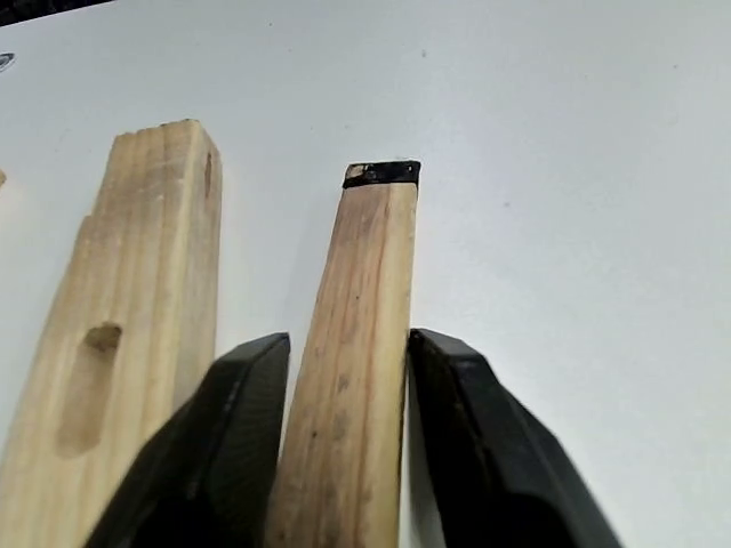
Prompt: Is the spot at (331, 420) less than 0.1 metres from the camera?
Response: Yes

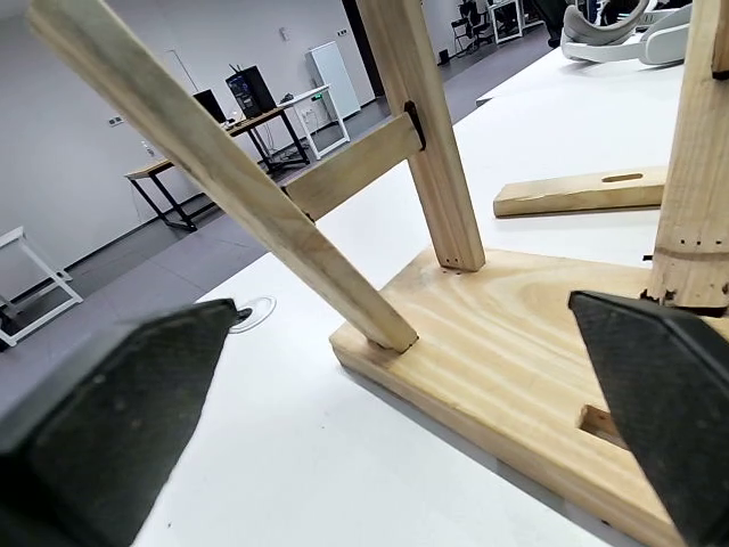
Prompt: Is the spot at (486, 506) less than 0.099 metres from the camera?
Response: No

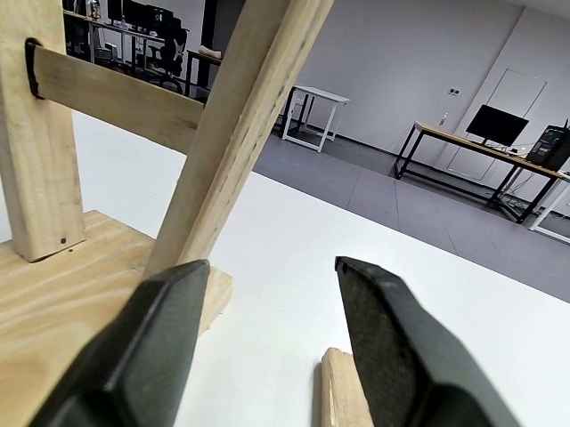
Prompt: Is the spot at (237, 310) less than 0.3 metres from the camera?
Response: Yes

